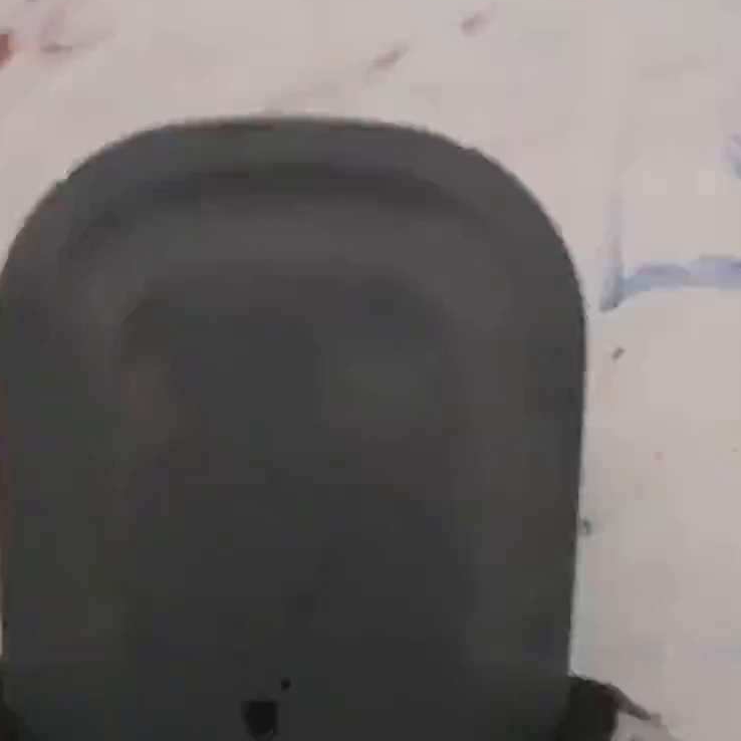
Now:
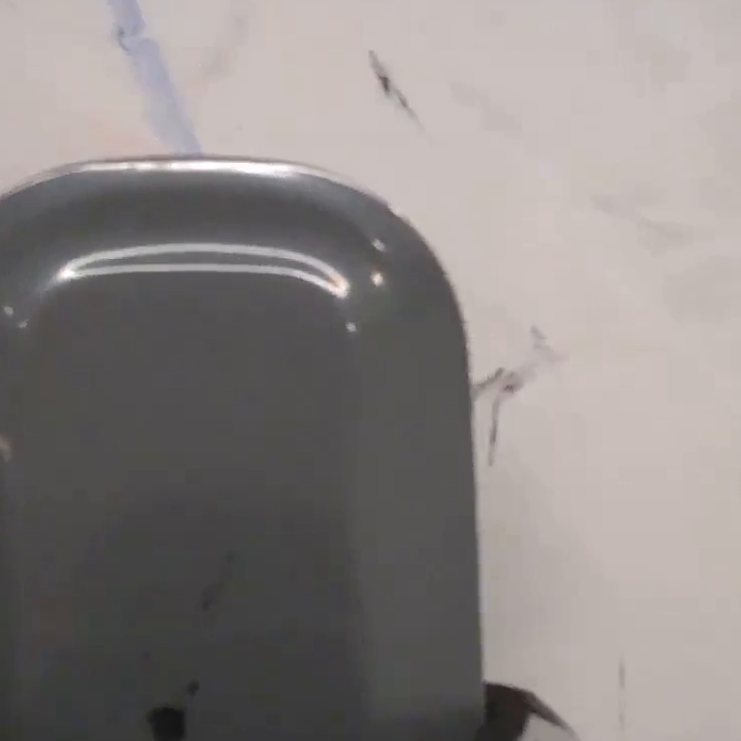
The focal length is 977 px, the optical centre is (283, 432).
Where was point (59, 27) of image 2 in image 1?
out of view
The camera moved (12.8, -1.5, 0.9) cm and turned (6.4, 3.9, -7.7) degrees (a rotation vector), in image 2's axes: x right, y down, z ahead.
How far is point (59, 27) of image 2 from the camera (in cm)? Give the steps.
Match in image 1: out of view, so can't triangulate
Depth by eye ≈ 12.5 cm
